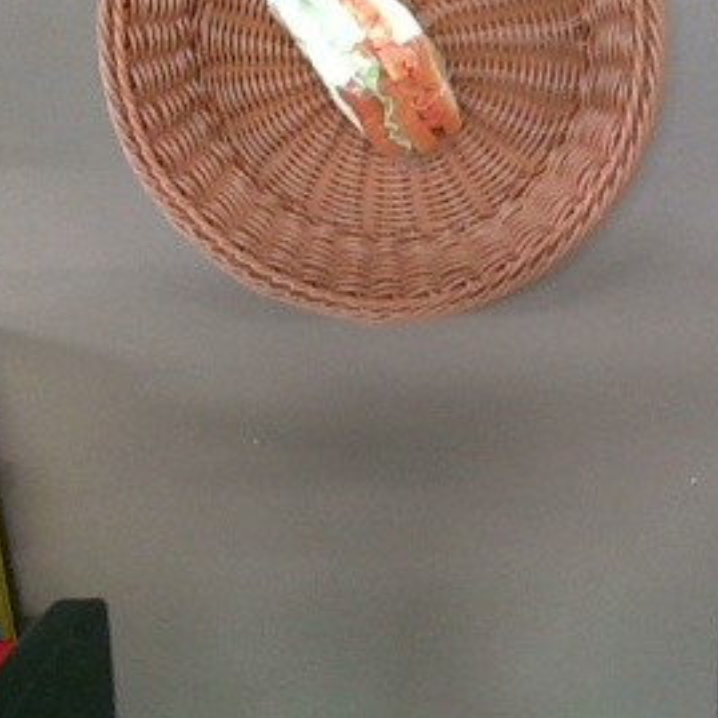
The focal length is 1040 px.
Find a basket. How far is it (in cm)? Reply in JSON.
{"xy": [521, 166], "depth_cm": 58.7}
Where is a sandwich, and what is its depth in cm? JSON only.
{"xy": [350, 22], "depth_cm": 47.4}
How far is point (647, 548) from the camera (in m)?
0.66
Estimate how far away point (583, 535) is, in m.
0.66
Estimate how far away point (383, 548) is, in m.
0.67
